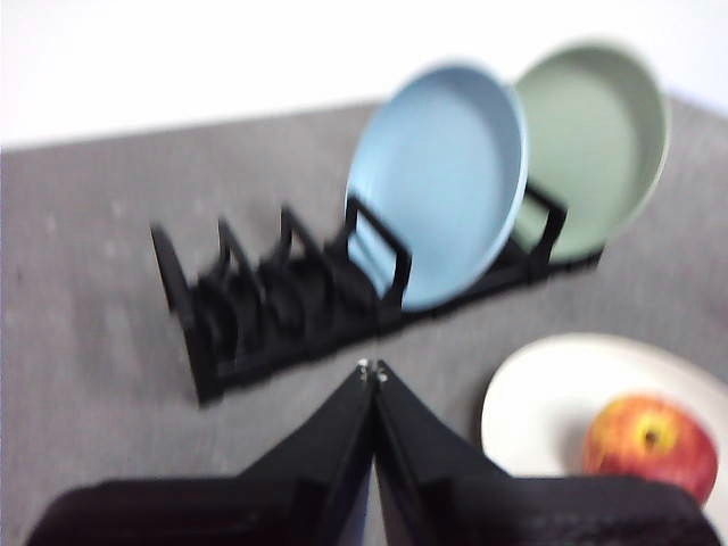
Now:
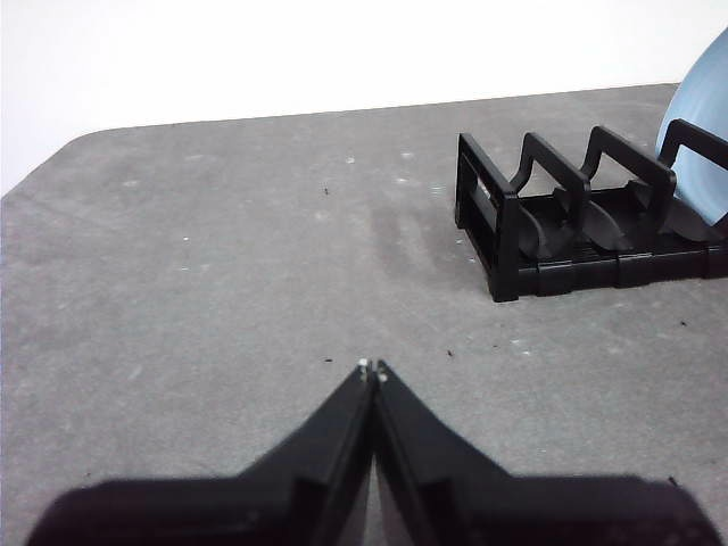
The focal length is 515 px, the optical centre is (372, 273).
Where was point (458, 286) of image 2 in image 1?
[165, 394]
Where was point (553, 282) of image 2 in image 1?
[252, 378]
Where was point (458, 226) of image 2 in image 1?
[170, 312]
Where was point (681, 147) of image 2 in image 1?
[359, 213]
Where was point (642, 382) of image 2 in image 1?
hidden
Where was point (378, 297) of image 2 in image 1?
[76, 428]
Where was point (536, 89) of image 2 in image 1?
[260, 108]
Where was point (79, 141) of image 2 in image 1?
out of view
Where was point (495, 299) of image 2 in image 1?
[199, 406]
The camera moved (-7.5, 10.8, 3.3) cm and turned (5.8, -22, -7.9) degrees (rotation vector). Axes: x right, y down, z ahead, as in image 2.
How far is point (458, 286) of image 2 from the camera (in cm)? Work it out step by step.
In image 1: (165, 394)
Lens distortion: small
With the camera's turn undone = (165, 394) rotated by (-5.8, 22, 7.9) degrees = (353, 424)
Disparity in y = 424 - 286 = 138 px
Pixels from centre = 424 - 273 = 151 px
Depth = (focal length * move down - pixels from centre * move ahead) / disparity = (515 * 10.8 - 151 * 3.3) / 138 = (5562 - 498.3) / 138 = 5063.7 / 138 = 36.7 cm
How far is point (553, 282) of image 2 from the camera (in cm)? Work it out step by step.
In image 1: (252, 378)
Lens distortion: small
With the camera's turn undone = (252, 378) rotated by (-5.8, 22, 7.9) degrees = (434, 427)
Disparity in y = 427 - 282 = 145 px
Pixels from centre = 427 - 273 = 154 px
Depth = (focal length * move down - pixels from centre * move ahead) / disparity = (515 * 10.8 - 154 * 3.3) / 145 = (5562 - 508.2) / 145 = 5053.8 / 145 = 34.9 cm
